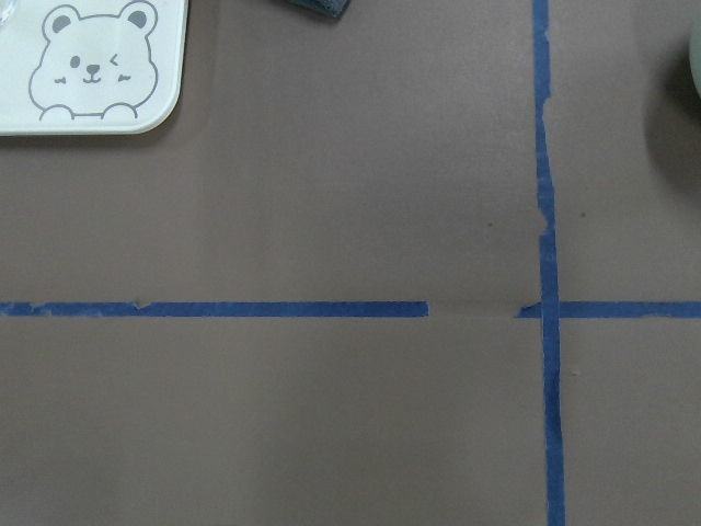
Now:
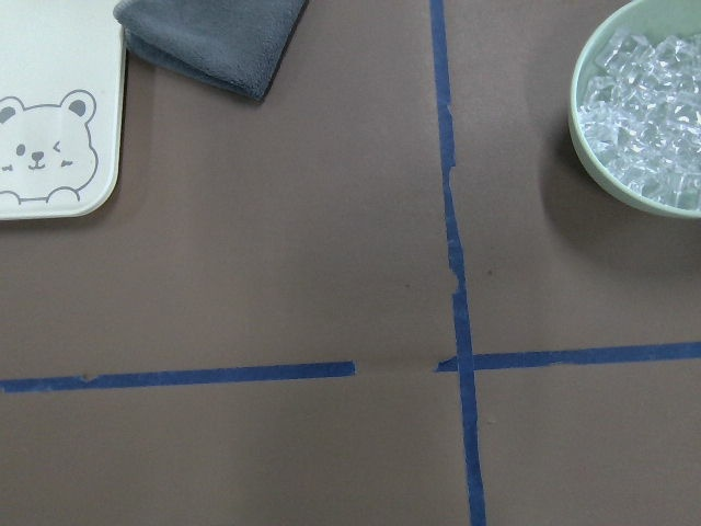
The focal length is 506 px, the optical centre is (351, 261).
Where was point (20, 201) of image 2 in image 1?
[73, 115]
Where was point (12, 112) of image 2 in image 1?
[67, 21]
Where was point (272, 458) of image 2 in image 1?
[334, 398]
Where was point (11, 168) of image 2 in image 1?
[64, 80]
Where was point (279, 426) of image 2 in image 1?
[343, 366]
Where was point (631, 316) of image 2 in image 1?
out of view
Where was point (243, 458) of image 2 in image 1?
[303, 397]
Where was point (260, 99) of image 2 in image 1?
[337, 15]
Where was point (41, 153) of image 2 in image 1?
[96, 66]
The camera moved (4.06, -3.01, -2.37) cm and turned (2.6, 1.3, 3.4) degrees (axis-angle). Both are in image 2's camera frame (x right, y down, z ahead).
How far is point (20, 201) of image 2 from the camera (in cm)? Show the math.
Same point in image 1: (73, 115)
Lens distortion: small
With the camera's turn undone = (73, 115) rotated by (-2.6, -1.3, -3.4) degrees = (54, 155)
Disparity in y = 155 − 201 = -46 px
Pixels from centre = 155 − 261 = -106 px
Depth = (focal length × move down − pixels from centre × move ahead) / disparity = (506 × (-3.01) − (-106) × (-2.37)) / (-46) = (-1523.06 − 251.22) / (-46) = -1774.28 / (-46) = 38.6 cm
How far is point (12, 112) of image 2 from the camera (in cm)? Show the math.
Same point in image 1: (67, 21)
Lens distortion: small
With the camera's turn undone = (67, 21) rotated by (-2.6, -1.3, -3.4) degrees = (44, 63)
Disparity in y = 63 − 112 = -49 px
Pixels from centre = 63 − 261 = -198 px
Depth = (focal length × move down − pixels from centre × move ahead) / disparity = (506 × (-3.01) − (-198) × (-2.37)) / (-49) = (-1523.06 − 469.26) / (-49) = -1992.32 / (-49) = 40.7 cm
